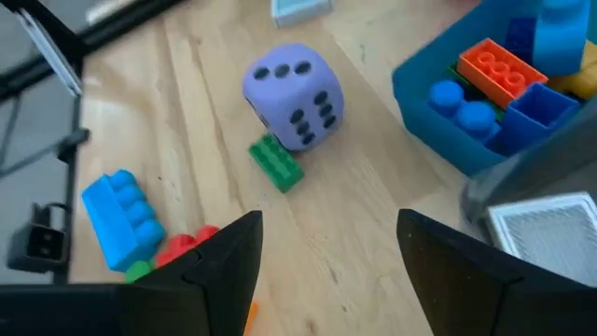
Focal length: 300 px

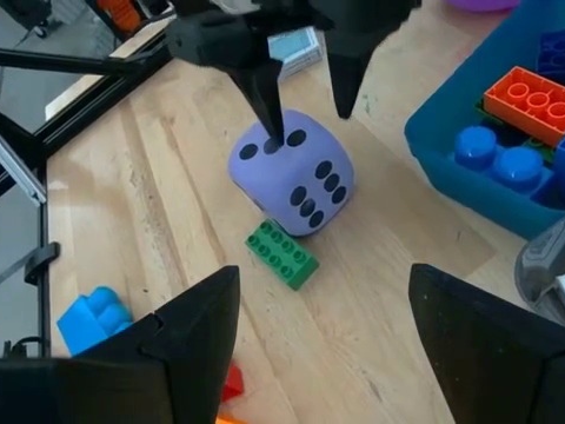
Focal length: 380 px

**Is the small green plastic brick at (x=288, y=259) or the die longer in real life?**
The die

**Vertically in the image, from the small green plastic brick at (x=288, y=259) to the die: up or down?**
Up

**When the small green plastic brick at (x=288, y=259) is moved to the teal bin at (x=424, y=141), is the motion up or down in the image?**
Up

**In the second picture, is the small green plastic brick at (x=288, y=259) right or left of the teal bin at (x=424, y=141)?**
Left

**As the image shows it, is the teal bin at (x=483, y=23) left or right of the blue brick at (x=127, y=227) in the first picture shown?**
Right

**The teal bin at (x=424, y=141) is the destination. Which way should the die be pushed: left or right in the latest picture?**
Right

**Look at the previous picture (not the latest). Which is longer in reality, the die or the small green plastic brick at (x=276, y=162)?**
The die

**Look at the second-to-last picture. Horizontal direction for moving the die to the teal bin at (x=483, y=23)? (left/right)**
Right

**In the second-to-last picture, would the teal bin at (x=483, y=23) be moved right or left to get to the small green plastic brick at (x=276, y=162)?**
Left

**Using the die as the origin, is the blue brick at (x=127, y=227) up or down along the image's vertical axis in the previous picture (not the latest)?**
Down

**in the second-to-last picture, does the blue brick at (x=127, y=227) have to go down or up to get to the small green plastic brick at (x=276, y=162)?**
Up

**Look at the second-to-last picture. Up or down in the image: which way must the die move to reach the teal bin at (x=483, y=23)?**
Up

